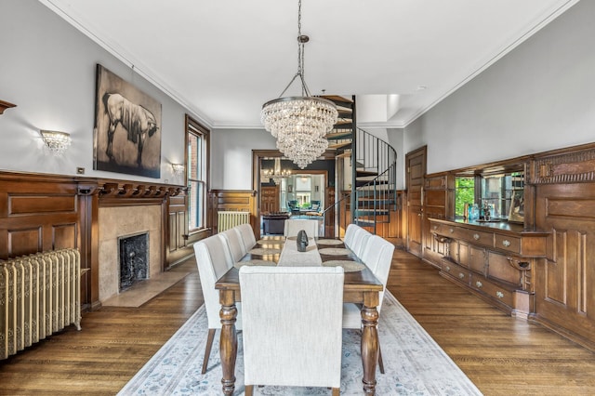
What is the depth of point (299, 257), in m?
2.59
